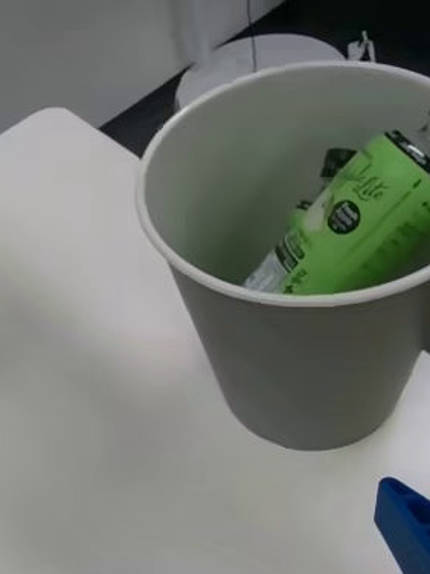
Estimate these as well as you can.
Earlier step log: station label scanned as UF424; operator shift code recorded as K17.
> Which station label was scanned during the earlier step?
The station label scanned was UF424.
> Give the depth of the gray bin at (317, 362) relative to the camera. A rough figure will do.
36 centimetres
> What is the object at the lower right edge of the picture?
It is a blue object that appears to be a finger of the gripper.
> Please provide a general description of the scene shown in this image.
A gray bin with a pale rim stands on a white surface and holds a bright green can along with some other items. A blue object, probably part of the gripper, enters the view at the lower right. The background contains a light wall, a dark area and a round white object.
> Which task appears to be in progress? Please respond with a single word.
Sorting
